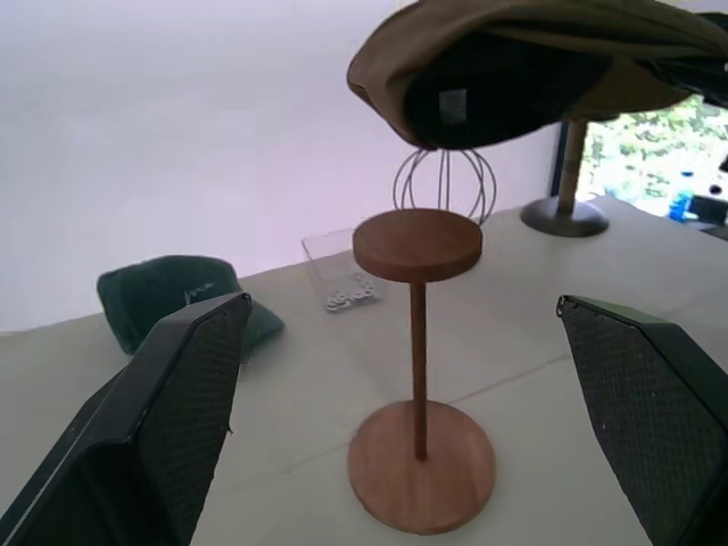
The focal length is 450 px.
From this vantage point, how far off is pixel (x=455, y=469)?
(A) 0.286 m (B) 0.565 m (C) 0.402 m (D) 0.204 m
C
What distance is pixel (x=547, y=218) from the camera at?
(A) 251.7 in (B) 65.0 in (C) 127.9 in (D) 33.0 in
D
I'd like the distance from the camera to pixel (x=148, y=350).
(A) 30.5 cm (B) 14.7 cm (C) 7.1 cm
C
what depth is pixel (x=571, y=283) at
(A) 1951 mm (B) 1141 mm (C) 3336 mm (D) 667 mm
D
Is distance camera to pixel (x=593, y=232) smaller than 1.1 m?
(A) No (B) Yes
B
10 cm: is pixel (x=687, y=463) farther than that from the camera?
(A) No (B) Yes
A
